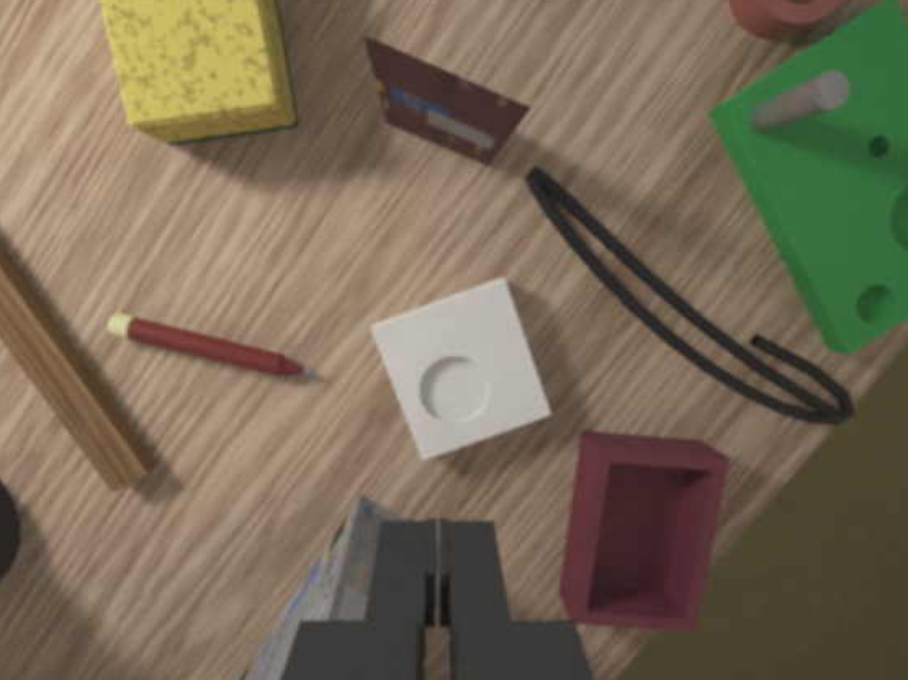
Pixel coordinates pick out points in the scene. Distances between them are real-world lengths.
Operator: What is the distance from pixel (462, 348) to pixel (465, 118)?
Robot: 10.3 cm
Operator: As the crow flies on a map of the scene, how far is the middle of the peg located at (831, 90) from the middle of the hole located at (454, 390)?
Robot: 18.7 cm
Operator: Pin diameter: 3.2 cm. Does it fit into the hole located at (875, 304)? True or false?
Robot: false
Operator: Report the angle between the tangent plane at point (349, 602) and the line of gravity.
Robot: 0 degrees
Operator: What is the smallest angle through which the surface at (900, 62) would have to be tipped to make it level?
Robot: 0 degrees
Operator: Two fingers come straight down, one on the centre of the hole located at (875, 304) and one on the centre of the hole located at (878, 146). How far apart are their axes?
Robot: 7.3 cm
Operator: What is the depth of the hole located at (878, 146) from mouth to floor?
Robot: 0.6 cm
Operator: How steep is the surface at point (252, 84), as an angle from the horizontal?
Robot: 0 degrees
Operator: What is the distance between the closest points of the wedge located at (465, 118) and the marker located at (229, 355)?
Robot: 12.0 cm
